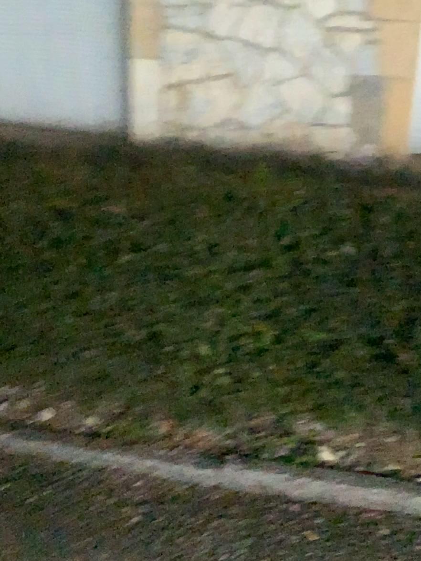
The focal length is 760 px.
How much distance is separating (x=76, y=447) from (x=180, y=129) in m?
2.98

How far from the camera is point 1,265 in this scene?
2.27 metres

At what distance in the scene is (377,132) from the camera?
4.80 metres

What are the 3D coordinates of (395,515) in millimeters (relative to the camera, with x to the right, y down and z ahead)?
(492, 623, 2034)

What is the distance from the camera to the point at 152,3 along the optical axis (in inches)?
188

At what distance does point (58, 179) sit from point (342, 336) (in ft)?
3.02

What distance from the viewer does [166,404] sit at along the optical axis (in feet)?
7.49

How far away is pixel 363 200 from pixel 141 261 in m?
0.63

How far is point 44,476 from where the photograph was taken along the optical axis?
223 centimetres

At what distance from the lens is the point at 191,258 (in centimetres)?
203

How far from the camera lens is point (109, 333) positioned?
2.26 metres

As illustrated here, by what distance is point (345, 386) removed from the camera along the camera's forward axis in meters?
2.07

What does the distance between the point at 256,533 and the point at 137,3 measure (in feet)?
12.3

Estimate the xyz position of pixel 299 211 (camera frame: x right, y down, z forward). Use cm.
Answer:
(24, -18, 200)

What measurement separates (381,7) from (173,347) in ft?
10.6

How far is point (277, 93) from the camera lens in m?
4.84

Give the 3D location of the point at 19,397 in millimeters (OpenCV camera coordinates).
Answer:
(-604, 369, 2470)

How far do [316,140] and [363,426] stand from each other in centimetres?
299
